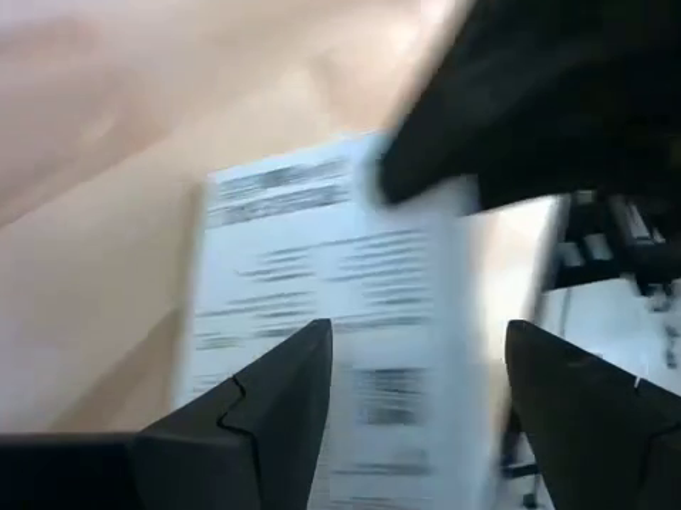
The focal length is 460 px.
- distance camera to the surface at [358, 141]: 133 millimetres
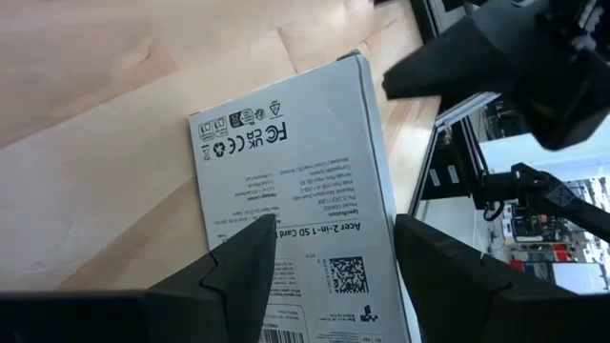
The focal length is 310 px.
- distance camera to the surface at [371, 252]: 103 millimetres
